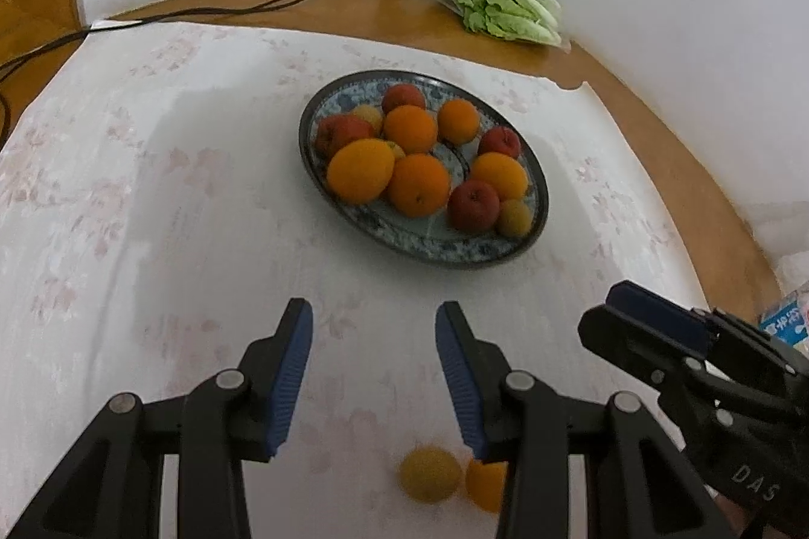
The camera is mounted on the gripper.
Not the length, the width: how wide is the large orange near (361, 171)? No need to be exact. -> 3 cm
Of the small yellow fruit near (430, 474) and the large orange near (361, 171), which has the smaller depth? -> the small yellow fruit
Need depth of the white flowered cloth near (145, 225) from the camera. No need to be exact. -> 18 cm
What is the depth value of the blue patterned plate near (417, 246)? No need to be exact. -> 20 cm
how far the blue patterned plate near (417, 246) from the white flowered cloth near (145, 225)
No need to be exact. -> 15 cm
